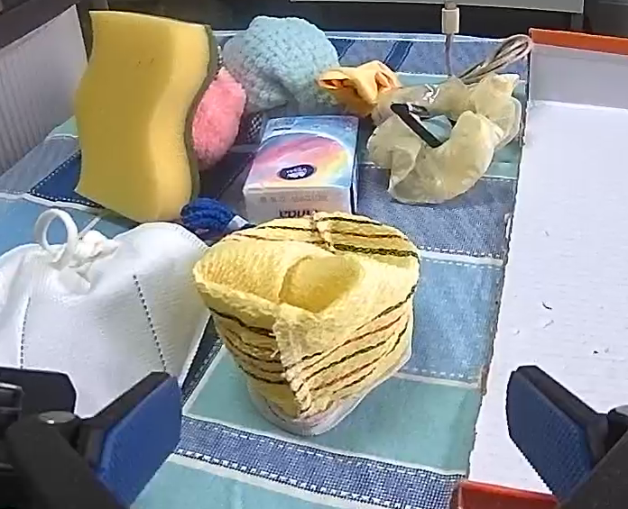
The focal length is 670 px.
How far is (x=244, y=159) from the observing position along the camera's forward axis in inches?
13.25

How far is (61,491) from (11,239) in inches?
10.50

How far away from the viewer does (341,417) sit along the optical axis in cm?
20.3

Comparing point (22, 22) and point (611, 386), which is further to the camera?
point (22, 22)

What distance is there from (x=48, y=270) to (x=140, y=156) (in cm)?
8.4

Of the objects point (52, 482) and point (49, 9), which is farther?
point (49, 9)

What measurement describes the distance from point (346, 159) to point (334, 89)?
61 millimetres

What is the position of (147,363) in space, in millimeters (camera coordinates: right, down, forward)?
(-54, 35, 210)

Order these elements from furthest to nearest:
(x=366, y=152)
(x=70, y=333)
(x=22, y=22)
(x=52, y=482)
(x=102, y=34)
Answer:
(x=22, y=22) > (x=366, y=152) > (x=102, y=34) > (x=70, y=333) > (x=52, y=482)

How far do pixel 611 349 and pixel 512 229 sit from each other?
3.12 inches

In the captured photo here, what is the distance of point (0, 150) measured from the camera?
61.9cm

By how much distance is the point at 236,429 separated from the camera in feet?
0.675

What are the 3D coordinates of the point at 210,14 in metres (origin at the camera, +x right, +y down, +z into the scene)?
(-0.248, -0.564, 1.507)

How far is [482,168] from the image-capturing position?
0.285m

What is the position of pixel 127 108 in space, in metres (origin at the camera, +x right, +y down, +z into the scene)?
(-0.083, -0.064, 0.284)

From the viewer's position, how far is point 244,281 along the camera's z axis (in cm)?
18.1

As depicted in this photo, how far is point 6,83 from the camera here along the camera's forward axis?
23.89 inches

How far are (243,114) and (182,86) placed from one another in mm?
88

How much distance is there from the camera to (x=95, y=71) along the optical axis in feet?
0.953

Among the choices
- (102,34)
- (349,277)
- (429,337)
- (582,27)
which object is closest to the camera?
(349,277)

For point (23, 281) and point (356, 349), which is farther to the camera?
point (23, 281)

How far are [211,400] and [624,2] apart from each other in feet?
5.125

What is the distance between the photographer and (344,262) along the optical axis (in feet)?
0.592
